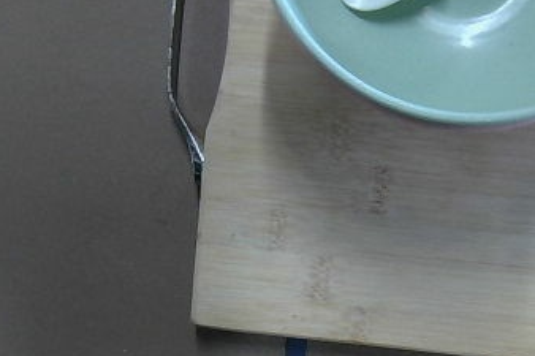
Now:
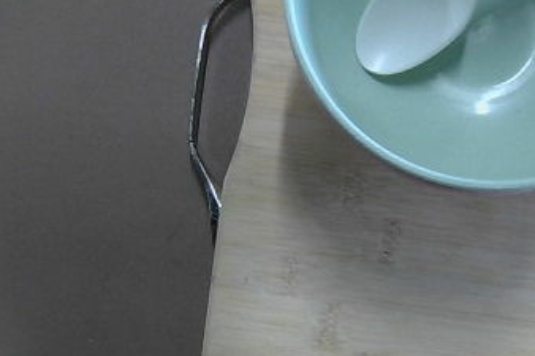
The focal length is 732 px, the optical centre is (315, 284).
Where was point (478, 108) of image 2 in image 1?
[468, 41]
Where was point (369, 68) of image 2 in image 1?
[350, 4]
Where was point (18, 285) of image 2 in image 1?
out of view
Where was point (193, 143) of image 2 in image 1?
[173, 95]
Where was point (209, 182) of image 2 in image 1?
[191, 136]
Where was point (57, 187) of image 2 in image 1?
[34, 147]
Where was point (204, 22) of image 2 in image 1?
out of view
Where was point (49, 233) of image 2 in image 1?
[28, 196]
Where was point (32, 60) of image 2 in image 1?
[1, 15]
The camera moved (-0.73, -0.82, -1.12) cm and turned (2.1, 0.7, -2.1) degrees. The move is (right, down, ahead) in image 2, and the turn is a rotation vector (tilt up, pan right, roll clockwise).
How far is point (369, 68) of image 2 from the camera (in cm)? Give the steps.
In image 1: (350, 4)
Lens distortion: small
Without the rotation = (350, 4) rotated by (-2.1, -0.7, 2.1) degrees = (350, 36)
Parallax in y = 36 - 68 = -32 px
Pixels from centre = 36 - 284 = -248 px
Depth = (focal length * move down - pixels from centre * move ahead) / parallax = (732 * (-0.82) - (-248) * (-1.12)) / (-32) = (-600.24 - 277.76) / (-32) = -878 / (-32) = 27.4 cm
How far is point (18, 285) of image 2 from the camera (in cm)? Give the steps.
In image 1: out of view, so can't triangulate
Depth by eye ≈ 31.7 cm
